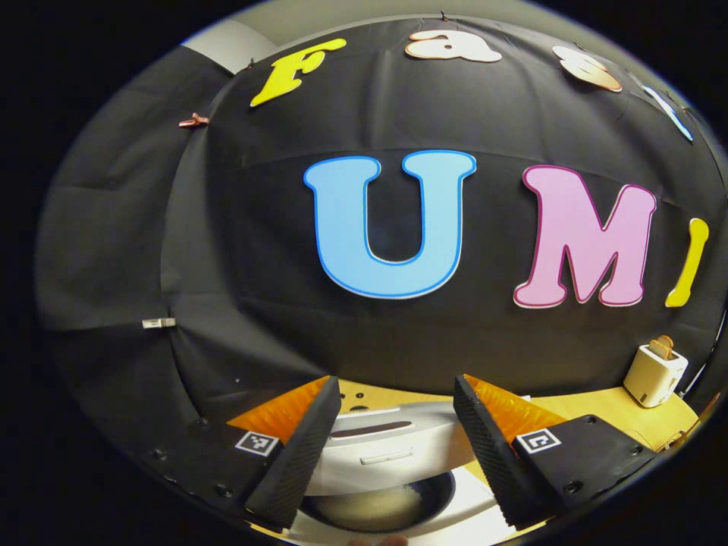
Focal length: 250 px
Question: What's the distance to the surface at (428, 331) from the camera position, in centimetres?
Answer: 47.2 centimetres

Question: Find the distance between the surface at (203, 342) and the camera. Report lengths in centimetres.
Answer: 56.4 centimetres

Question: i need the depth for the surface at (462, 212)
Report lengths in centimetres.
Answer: 38.9 centimetres

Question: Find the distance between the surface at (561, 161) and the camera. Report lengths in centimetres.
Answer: 29.2 centimetres

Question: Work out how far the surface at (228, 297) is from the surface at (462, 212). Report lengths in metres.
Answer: 0.629 metres

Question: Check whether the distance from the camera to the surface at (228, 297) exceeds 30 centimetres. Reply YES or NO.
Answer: YES

